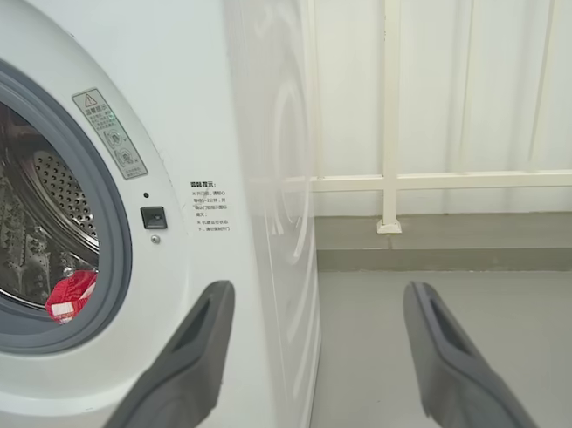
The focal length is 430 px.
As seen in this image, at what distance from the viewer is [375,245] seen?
1.095 metres

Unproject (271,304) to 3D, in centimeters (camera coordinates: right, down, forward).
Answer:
(-1.6, 9.0, 42.3)

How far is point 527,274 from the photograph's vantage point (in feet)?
3.403

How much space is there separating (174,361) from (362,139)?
109.5 cm

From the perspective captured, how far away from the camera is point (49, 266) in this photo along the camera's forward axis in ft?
2.413

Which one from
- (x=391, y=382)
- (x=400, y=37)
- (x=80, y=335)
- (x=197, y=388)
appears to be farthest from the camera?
(x=400, y=37)

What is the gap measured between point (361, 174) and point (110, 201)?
33.39 inches

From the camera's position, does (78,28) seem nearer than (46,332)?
Yes

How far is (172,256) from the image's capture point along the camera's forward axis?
40.8 cm

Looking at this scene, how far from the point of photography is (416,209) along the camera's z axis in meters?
1.231

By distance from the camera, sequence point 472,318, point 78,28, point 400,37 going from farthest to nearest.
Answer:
point 400,37
point 472,318
point 78,28

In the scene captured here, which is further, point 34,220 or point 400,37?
point 400,37

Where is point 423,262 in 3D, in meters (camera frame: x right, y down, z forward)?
(0.353, 0.125, 1.083)

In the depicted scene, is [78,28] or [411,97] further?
[411,97]

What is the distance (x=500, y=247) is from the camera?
40.91 inches

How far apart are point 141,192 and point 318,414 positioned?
1.695 feet

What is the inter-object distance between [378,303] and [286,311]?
21.61 inches

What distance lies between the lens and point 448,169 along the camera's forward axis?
1145 mm

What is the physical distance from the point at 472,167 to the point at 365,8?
49.7cm

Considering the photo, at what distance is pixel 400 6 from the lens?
3.352 feet

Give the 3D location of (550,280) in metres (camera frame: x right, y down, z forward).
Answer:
(0.638, 0.160, 0.997)

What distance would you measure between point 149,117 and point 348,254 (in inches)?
32.35

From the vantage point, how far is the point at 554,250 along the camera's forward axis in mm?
1015
